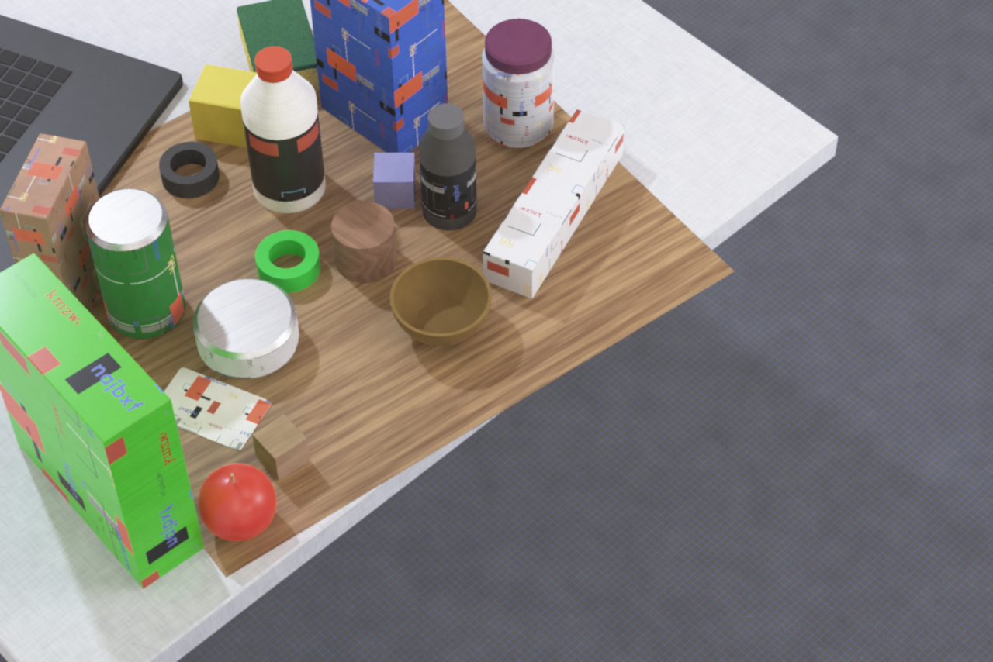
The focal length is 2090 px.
The jar located at (518, 83) is it farther from camera than the box located at (95, 424)?
Answer:
Yes
How far away from the viewer does the bottle located at (448, 170) sit? Answer in m.
Answer:
About 1.75 m
camera to the point at (963, 625) longer than camera to the cube located at (394, 180)?
Answer:
Yes
The jar located at (518, 83) is how far from the cube located at (394, 180)? Answer in m.
Answer:
About 0.14 m
how far is the bottle located at (448, 170) from the point at (704, 309) in real life
Answer in m.
Answer:
About 1.01 m
which of the point at (475, 129) and the point at (219, 642) does the camera see from farther away
Answer:
The point at (219, 642)
